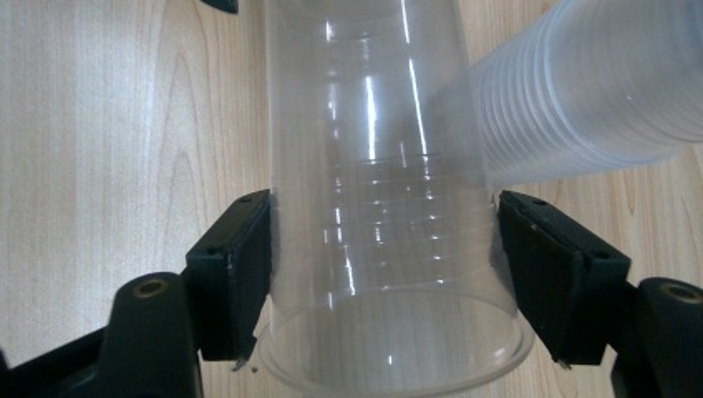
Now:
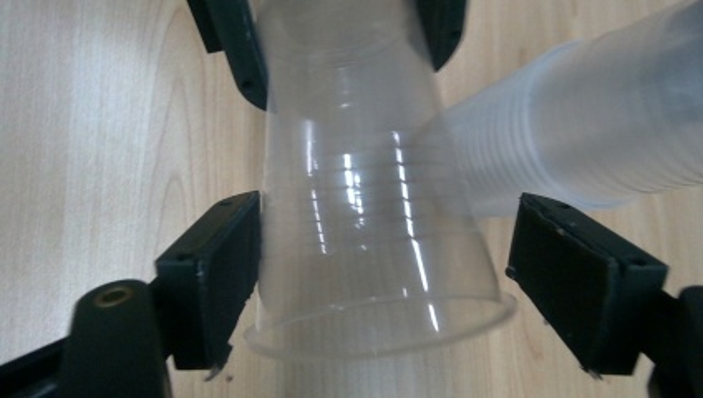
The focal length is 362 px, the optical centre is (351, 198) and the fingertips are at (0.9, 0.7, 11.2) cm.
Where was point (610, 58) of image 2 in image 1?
out of view
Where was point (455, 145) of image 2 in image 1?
[476, 108]
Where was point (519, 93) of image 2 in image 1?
[543, 43]
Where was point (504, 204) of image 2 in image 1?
[528, 169]
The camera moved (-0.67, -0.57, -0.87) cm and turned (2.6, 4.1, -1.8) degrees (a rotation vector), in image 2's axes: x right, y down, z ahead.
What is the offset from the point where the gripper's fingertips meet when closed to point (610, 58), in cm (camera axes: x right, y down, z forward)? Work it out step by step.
Match in image 1: out of view, so can't triangulate
Depth by eye ~ 11.6 cm
Right of the camera = (x - centre x) * depth / focal length = (610 - 351) * 11.6 / 362 = 8.3 cm
Down from the camera = (y - centre y) * depth / focal length = (58 - 198) * 11.6 / 362 = -4.5 cm
From the fingertips = (right, down, depth) - fingertips = (8.3, -4.5, 11.6) - (0.9, 0.7, 11.2) = (7.4, -5.2, 0.4) cm
Is that point where the fingertips would close? no
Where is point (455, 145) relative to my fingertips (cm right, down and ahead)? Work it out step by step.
Match in image 1: (476, 108)
Lens distortion: small
Without the rotation = (476, 108) rotated by (-2.6, -4.1, 1.8) degrees = (449, 130)
Disparity in y = 130 - 145 = -15 px
Pixels from centre = 130 - 198 = -68 px
Depth = (focal length * move down - pixels from centre * move ahead) / disparity = (362 * (-0.57) - (-68) * (-0.87)) / (-15) = (-206.34 - 59.16) / (-15) = -265.5 / (-15) = 17.7 cm
Right of the camera = (x - centre x) * depth / focal length = (455 - 351) * 17.7 / 362 = 5.1 cm
Down from the camera = (y - centre y) * depth / focal length = (145 - 198) * 17.7 / 362 = -2.6 cm
From the fingertips = (right, down, depth) - fingertips = (5.1, -2.6, 17.7) - (0.9, 0.7, 11.2) = (4.2, -3.3, 6.5) cm
Is that point where the fingertips would close? no
